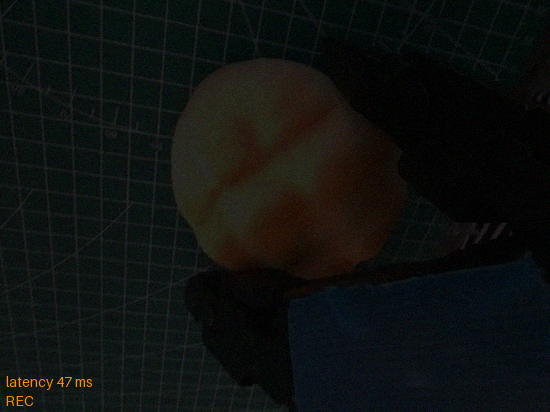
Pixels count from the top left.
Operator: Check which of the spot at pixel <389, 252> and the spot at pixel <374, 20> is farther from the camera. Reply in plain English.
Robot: Looks like the spot at pixel <389, 252>.
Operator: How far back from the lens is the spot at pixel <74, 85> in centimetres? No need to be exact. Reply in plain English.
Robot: I'd say 15 centimeters.
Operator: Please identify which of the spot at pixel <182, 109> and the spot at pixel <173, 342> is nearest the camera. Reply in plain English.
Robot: The spot at pixel <182, 109> is closer to the camera.
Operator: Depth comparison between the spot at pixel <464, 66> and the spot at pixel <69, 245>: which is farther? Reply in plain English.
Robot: Looks like the spot at pixel <69, 245>.
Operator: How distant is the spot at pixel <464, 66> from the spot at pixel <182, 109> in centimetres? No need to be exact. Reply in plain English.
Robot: Roughly 10 centimeters in a straight line.
